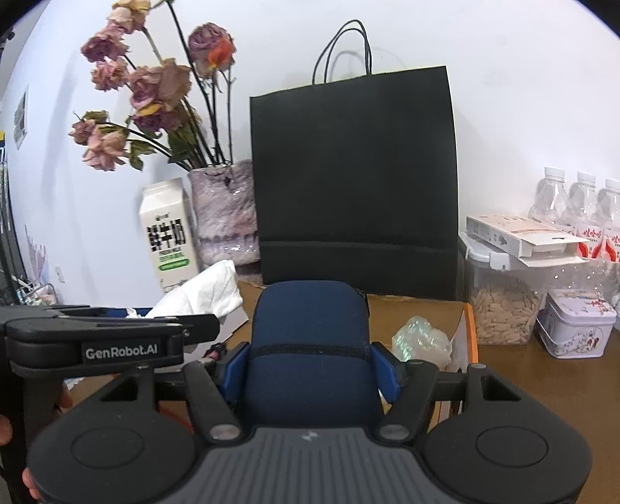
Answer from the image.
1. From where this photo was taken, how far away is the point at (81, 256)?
845 millimeters.
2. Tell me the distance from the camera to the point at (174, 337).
123 millimeters.
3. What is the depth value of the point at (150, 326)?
113 millimeters.
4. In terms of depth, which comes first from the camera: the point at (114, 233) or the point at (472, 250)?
The point at (472, 250).
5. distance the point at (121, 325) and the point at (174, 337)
27 millimeters.
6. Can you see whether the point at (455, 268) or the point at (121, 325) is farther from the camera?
The point at (455, 268).
